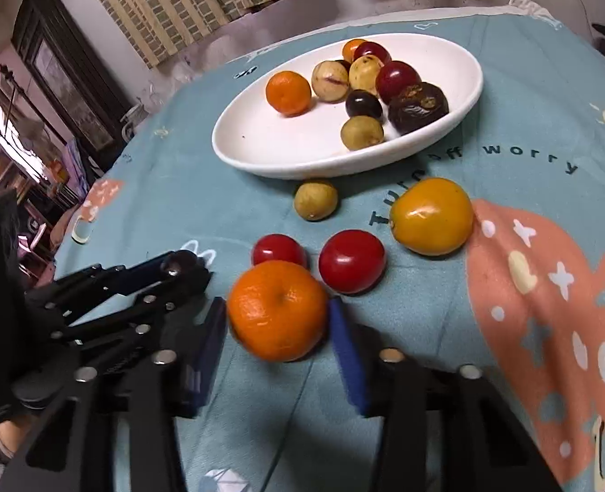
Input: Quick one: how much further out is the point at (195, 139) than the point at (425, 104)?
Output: 191 millimeters.
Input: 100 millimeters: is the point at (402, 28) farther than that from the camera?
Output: Yep.
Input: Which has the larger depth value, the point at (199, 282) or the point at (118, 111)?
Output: The point at (118, 111).
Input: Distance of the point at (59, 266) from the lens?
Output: 289 millimeters.
